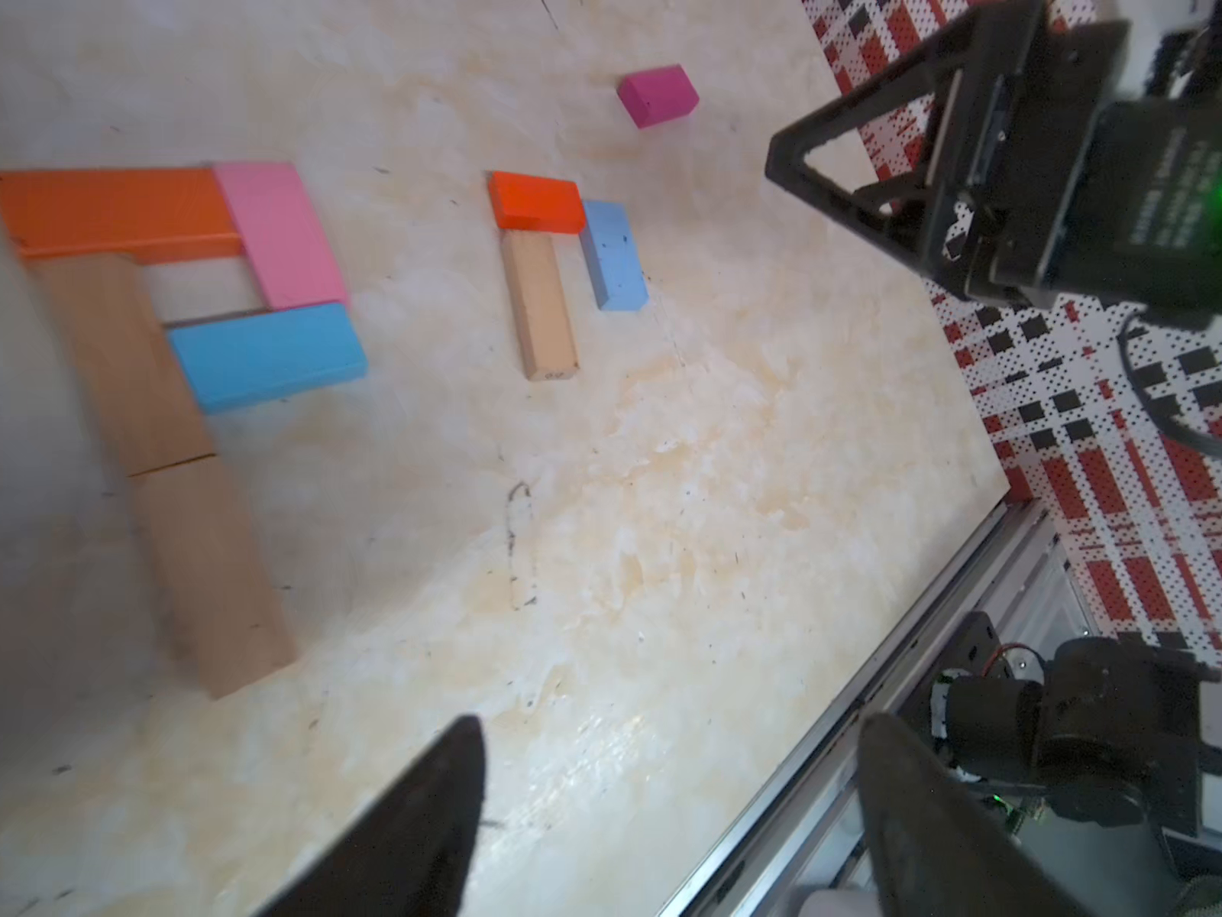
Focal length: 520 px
Figure out whether the long orange block at (156, 215) or the short orange block at (538, 205) is nearer the camera.
Answer: The long orange block
The light blue block at (258, 358) is how far from the short orange block at (538, 205) (centimeters)? A rough figure will do.
Answer: Approximately 16 cm
real length of the pink block at (283, 237) (centimeters)? A rough figure will do.
Answer: Approximately 6 cm
